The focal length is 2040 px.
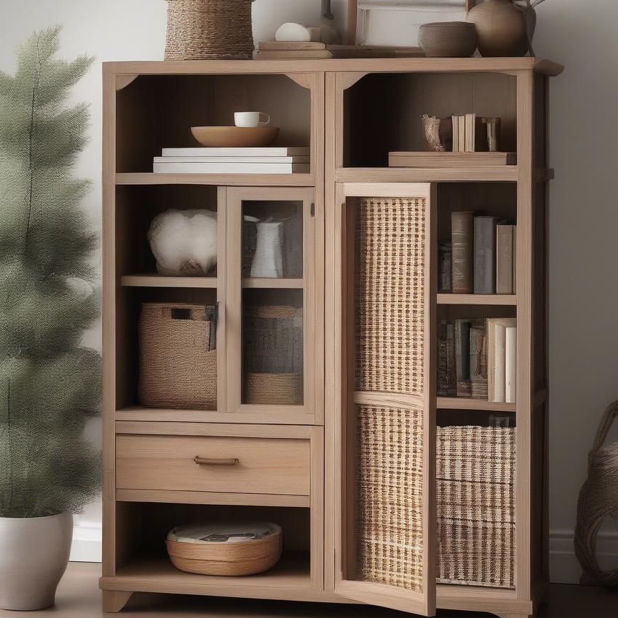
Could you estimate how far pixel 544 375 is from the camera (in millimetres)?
6431

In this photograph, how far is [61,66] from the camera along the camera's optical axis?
614 cm

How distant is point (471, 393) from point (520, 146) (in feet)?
2.51

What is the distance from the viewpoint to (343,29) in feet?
22.0

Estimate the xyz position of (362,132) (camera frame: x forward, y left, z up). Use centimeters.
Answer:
(646, -17, 56)

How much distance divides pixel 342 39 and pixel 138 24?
0.76m

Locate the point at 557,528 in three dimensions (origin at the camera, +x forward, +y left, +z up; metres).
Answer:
(6.77, -0.83, -0.73)

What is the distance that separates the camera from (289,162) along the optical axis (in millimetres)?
5914

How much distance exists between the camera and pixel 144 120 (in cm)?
650

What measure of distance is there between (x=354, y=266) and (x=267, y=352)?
431mm

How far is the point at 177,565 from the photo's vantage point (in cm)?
622

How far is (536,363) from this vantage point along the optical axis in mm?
6209

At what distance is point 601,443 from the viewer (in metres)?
6.30

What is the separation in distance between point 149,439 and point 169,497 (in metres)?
0.18

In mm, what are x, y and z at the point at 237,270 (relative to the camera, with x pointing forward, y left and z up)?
(6012, 211, 115)

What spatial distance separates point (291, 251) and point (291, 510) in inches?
43.2

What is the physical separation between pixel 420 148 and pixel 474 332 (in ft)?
2.79

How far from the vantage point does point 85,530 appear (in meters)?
7.17
